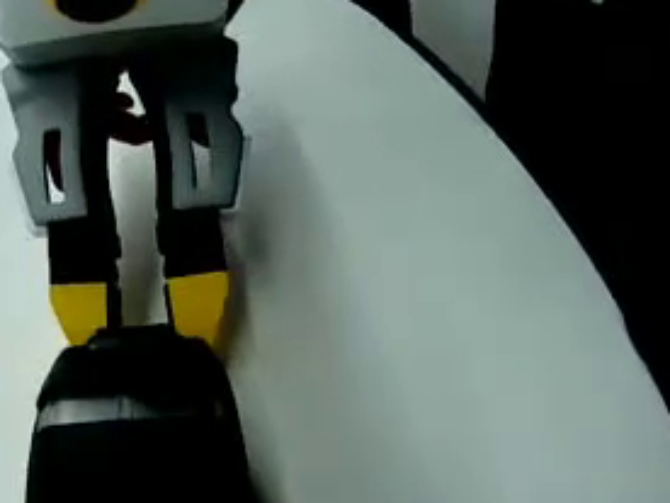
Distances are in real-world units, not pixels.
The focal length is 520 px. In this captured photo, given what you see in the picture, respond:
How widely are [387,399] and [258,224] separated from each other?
10.9 cm

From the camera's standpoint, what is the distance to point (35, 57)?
0.480 feet

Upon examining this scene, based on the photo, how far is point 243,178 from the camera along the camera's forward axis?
281 millimetres

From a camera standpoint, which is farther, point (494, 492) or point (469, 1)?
point (469, 1)

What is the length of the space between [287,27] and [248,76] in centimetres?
13.5

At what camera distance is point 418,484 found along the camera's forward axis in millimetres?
175

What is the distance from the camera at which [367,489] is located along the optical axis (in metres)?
0.17

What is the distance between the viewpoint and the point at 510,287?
26.3 centimetres

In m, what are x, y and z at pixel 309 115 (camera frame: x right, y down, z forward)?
(-0.014, -0.093, 0.348)

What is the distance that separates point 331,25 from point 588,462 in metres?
0.46

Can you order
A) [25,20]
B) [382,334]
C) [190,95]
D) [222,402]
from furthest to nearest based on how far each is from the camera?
[382,334] > [190,95] > [25,20] > [222,402]

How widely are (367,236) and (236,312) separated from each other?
0.09 meters

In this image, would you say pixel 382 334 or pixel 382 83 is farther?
pixel 382 83

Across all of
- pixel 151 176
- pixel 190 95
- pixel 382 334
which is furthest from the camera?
pixel 151 176

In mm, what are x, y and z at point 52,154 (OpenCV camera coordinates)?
(-97, -37, 160)

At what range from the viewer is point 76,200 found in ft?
0.51

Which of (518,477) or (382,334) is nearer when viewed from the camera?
(518,477)

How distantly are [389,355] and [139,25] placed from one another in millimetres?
157

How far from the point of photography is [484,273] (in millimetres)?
266

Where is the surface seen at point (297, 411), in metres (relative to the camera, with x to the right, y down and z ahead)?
(-0.013, 0.059, 0.185)

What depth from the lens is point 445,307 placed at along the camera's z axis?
0.24 metres

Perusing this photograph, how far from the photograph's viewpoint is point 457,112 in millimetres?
402

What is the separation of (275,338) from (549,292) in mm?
159
